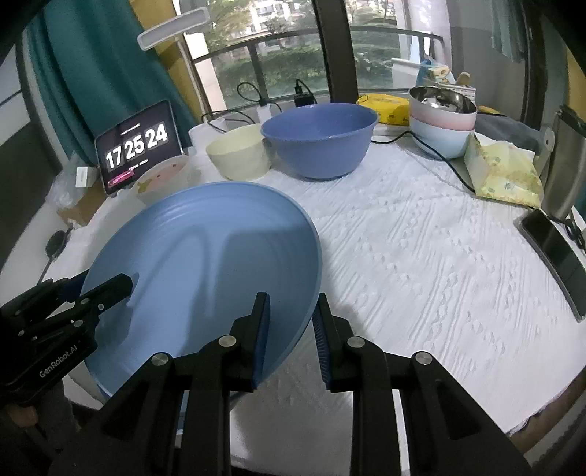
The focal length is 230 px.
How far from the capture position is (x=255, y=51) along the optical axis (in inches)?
54.86

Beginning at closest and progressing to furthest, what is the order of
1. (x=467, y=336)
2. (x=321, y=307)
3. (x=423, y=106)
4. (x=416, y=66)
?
(x=321, y=307) < (x=467, y=336) < (x=423, y=106) < (x=416, y=66)

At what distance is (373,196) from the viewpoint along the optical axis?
0.268m

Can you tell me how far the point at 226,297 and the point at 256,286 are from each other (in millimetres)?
23

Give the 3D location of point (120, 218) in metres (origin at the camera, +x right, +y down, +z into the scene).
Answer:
(-0.354, -0.044, 0.375)

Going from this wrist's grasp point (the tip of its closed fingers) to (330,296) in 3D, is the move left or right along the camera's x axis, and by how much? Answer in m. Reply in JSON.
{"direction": "right", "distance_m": 0.034}

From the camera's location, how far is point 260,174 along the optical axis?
35.0 centimetres

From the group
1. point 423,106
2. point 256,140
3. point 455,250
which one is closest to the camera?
point 455,250

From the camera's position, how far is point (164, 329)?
5.44 inches

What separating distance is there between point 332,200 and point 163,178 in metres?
0.323

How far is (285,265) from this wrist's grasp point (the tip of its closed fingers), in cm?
2.7

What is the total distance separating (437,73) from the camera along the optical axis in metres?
0.278

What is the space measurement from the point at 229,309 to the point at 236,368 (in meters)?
0.078

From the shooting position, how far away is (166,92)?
15.61 inches

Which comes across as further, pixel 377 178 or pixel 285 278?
pixel 377 178

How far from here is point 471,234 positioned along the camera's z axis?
7.54 inches

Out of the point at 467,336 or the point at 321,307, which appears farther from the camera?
the point at 467,336

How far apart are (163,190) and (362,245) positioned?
0.973ft

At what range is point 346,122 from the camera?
1.042 feet

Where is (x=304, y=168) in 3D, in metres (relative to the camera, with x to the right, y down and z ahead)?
(0.019, -0.091, 0.281)

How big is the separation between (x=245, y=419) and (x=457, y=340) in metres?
0.176

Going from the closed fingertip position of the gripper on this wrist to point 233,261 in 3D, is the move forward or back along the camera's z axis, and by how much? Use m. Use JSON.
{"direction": "forward", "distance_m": 0.034}

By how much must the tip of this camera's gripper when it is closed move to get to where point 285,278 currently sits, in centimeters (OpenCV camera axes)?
(-0.4, -1.1, 1.2)

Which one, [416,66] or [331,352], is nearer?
[331,352]

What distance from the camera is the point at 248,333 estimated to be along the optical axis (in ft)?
0.272

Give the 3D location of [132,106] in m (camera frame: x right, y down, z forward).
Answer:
(-0.430, -0.362, 0.422)

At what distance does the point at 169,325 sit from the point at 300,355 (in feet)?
0.337
